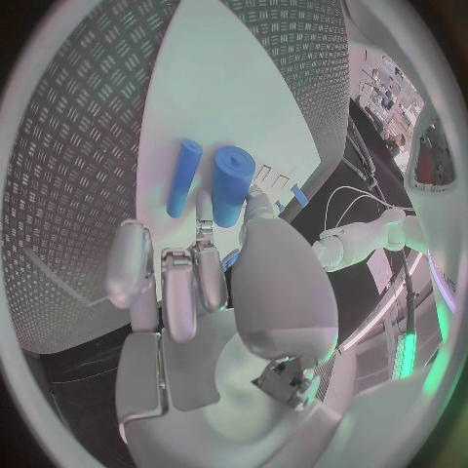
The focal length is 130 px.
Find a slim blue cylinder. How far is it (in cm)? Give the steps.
Location: (183, 177)
Edge pixels: (171, 216), (194, 141)
Size in pixels = sqrt((194 - 171)^2 + (216 - 141)^2) = 78 px
Actual size ≈ 4.9 cm
Distance from the camera = focal length * actual size / size in pixels = 130 * 4.9 / 78 = 8.2 cm
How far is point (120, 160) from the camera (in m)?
0.061
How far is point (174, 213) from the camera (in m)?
0.098
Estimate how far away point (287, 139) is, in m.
0.140
